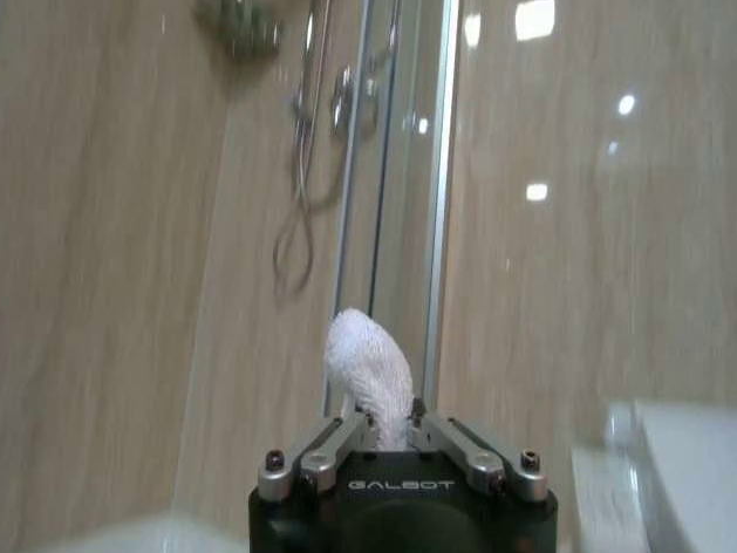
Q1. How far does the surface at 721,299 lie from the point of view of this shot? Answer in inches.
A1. It's 31.0 in away.

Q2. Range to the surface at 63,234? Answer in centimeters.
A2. The surface at 63,234 sits about 96.4 cm away.

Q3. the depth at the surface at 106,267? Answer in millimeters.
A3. 1069 mm or so.

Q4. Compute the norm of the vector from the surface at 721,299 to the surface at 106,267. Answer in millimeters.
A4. I get 1503 mm.

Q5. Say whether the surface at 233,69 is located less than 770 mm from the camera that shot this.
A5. No.

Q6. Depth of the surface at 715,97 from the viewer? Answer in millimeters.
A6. It's about 853 mm away.

